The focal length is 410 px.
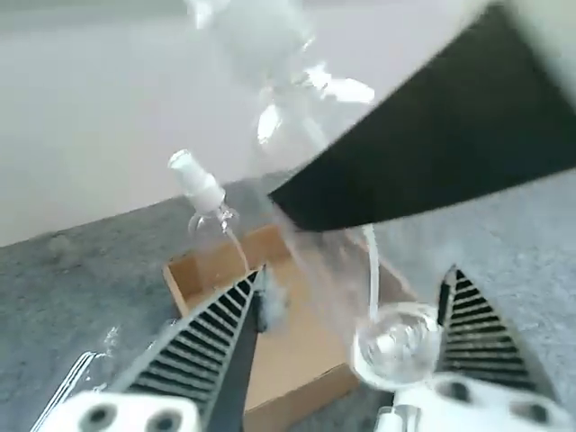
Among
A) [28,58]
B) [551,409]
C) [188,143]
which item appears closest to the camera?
[551,409]

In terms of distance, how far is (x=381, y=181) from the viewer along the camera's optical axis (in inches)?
2.89

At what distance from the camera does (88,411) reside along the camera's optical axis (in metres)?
0.073

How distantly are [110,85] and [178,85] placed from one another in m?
0.071

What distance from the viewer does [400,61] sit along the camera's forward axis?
57.3 centimetres

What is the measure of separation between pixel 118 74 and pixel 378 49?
32.9cm

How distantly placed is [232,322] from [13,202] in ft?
1.454

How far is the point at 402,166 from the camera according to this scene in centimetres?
6.7

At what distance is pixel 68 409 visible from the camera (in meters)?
0.073

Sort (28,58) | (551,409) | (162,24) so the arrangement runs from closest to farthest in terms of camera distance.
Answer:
(551,409)
(28,58)
(162,24)

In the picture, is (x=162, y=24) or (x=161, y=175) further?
(x=161, y=175)

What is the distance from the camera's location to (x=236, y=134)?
526 mm

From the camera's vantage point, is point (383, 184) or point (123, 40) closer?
point (383, 184)

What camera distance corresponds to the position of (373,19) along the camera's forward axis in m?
0.514

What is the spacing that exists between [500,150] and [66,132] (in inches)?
18.30

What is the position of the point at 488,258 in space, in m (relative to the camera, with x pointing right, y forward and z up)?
(0.196, 0.398, -0.042)

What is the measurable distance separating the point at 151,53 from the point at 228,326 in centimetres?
40.0

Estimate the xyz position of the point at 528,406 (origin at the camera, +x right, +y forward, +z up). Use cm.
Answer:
(4.3, 7.2, -3.4)

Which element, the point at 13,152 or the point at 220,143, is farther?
the point at 220,143

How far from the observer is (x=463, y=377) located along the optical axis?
8.0 centimetres

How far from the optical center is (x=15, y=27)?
35.8cm

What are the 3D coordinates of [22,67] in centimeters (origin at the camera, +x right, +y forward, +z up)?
(-24.7, 37.9, 13.8)

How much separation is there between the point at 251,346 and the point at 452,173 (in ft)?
0.253
